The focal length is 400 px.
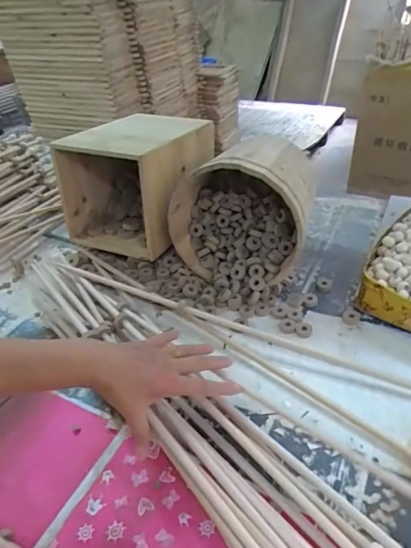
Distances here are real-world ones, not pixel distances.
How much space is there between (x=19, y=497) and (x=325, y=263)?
23.32 inches

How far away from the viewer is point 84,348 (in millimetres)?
421

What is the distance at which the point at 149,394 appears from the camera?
0.452m

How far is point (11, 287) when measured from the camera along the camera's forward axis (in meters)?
0.763

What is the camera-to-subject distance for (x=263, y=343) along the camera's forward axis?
0.602 m

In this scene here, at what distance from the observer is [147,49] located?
129.8 centimetres

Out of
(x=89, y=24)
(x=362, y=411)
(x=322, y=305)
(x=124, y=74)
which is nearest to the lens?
(x=362, y=411)

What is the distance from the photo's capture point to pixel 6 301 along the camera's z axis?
0.736m

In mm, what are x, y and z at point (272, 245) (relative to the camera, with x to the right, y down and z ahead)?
(116, -50, 691)

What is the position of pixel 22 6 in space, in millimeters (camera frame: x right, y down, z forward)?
(-504, -737, 1093)

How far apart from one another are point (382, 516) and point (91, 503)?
1.014ft

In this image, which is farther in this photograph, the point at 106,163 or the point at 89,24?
the point at 89,24

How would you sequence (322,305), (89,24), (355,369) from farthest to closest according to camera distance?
(89,24) → (322,305) → (355,369)

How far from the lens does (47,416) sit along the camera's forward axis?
1.753 feet

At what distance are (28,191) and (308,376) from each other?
0.794 m

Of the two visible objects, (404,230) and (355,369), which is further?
(404,230)

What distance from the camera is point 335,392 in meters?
0.530

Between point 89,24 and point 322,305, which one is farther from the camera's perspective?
point 89,24

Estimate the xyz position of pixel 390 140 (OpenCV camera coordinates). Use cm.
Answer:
(88.6, -64.0, 189.6)

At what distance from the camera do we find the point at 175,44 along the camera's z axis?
56.01 inches

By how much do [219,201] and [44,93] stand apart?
102.7 centimetres

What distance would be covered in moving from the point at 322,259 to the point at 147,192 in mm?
351
